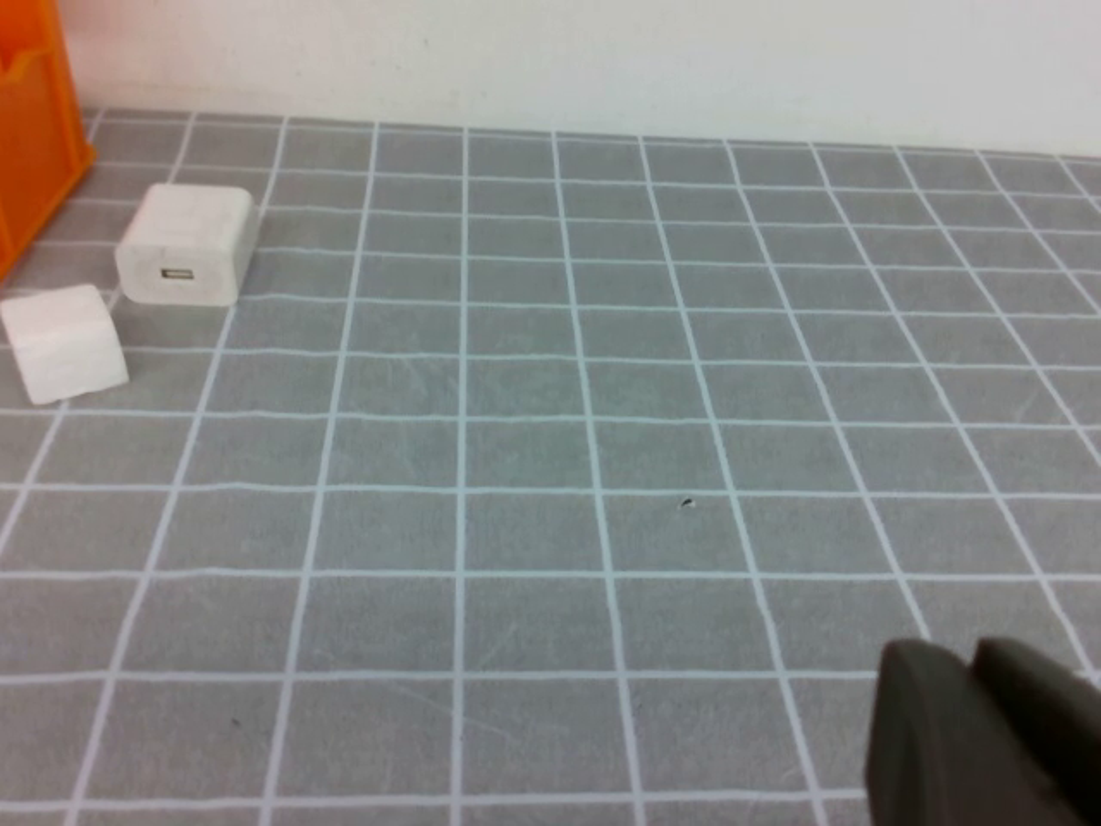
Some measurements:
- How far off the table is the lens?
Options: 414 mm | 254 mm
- 254 mm
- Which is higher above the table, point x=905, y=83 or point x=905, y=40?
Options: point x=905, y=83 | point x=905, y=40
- point x=905, y=40
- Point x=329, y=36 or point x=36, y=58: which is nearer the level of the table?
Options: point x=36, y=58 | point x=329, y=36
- point x=329, y=36
